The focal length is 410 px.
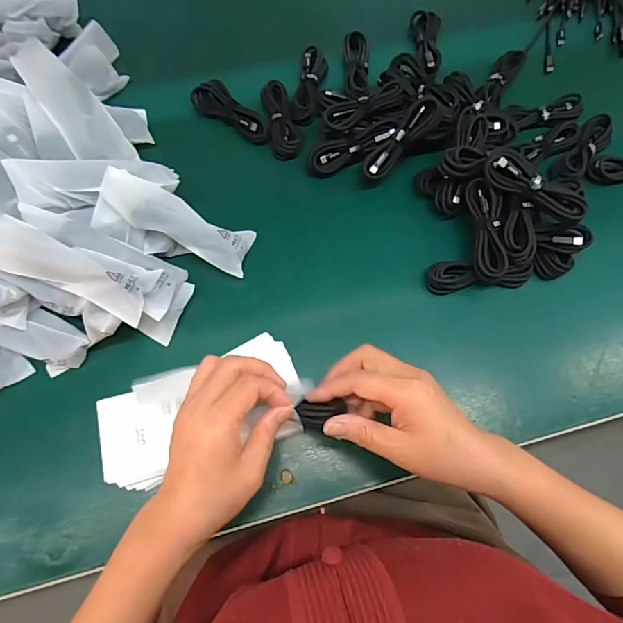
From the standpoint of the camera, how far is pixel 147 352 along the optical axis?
0.404 meters

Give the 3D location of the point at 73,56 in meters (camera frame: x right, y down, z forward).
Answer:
(-0.279, -0.299, 0.484)

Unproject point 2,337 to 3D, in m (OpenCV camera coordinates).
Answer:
(-0.293, 0.025, 0.391)

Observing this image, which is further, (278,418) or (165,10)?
(165,10)

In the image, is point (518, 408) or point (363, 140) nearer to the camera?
point (518, 408)

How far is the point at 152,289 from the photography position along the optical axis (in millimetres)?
384

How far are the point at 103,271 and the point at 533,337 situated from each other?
417 millimetres

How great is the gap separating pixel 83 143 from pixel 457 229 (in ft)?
1.329

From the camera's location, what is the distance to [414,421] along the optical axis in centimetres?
28.5

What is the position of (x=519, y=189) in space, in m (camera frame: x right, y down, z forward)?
(0.211, -0.123, 0.417)

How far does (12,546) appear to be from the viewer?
339 mm

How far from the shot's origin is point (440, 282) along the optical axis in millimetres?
423

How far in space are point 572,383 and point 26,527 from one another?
51.0 cm

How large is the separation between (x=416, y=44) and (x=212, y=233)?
39.6 centimetres

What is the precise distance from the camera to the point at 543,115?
499 millimetres

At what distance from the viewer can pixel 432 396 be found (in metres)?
0.291

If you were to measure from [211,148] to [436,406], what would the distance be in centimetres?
39.1

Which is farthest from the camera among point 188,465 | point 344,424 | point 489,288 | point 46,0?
point 46,0

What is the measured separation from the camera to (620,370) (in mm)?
408

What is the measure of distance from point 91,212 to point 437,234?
362mm

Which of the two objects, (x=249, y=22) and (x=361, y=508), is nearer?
(x=361, y=508)

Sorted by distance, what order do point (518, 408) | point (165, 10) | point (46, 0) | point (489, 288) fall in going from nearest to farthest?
point (518, 408) → point (489, 288) → point (46, 0) → point (165, 10)

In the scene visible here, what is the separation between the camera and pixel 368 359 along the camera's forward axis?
0.331 m
